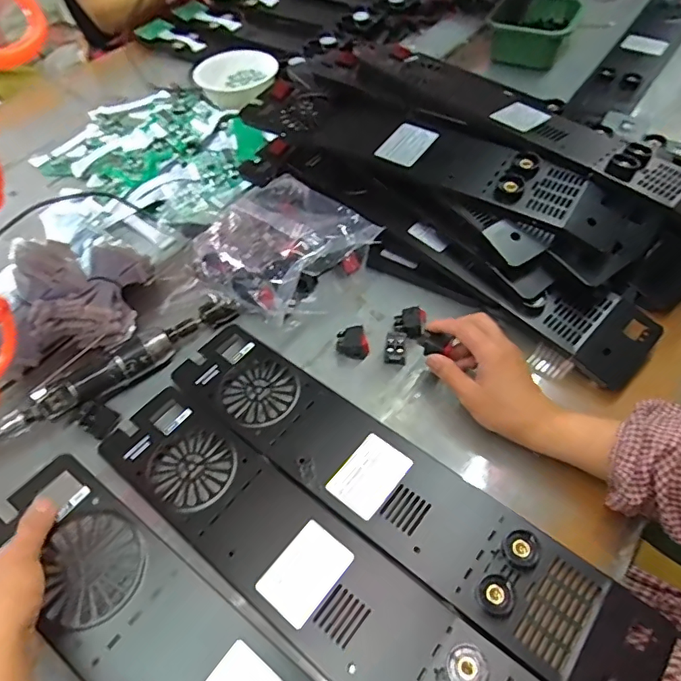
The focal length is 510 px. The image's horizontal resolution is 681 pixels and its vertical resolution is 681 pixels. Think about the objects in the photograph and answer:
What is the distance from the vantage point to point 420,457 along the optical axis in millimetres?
480

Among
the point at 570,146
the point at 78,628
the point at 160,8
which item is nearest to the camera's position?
the point at 78,628

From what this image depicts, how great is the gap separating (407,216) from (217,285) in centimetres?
24.5

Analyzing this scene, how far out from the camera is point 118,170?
30.51 inches

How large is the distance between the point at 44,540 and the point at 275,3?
123.9 cm

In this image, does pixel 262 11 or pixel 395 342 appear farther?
pixel 262 11

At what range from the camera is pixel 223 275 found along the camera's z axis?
1.978 feet

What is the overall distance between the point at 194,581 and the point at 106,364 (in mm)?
249

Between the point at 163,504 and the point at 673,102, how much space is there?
1.183 m

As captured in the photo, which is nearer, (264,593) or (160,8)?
(264,593)

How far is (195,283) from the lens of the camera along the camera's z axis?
600mm

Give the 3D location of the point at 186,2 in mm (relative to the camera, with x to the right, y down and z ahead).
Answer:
(-365, -803, 1219)

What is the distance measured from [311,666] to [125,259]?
1.613ft

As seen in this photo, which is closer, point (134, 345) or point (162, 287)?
point (134, 345)

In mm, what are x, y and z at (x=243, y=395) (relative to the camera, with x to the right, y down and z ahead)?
(-102, 58, 534)

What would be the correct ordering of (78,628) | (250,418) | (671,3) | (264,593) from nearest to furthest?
(78,628)
(264,593)
(250,418)
(671,3)

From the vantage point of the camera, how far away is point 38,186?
0.830m

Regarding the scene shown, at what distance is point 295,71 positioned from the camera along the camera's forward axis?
30.79 inches

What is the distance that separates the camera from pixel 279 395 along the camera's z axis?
53.2cm

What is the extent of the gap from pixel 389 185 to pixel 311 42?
1.828ft

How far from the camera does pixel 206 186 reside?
752 millimetres

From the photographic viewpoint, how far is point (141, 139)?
800mm

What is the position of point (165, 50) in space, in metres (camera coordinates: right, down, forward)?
(-0.365, -0.607, 1.074)
